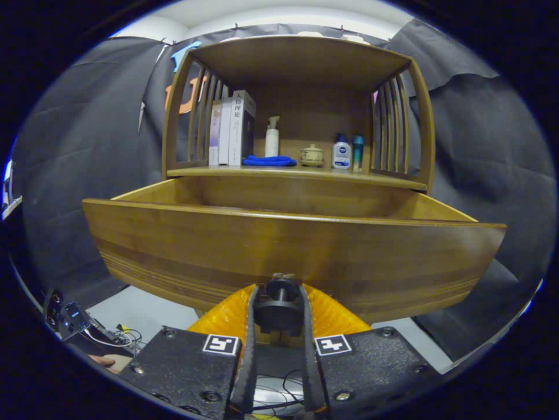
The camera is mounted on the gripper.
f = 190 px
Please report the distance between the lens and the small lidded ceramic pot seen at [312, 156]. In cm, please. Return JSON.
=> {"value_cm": 55.5}
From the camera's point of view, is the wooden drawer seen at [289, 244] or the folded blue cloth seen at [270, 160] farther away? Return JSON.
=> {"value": "folded blue cloth"}
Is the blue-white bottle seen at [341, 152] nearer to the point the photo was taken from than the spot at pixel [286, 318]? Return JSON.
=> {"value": false}
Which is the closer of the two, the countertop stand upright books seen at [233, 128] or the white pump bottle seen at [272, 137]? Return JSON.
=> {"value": "countertop stand upright books"}
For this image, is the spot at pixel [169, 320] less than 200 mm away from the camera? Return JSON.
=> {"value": false}
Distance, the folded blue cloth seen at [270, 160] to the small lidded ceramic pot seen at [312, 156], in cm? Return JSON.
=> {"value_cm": 13.8}
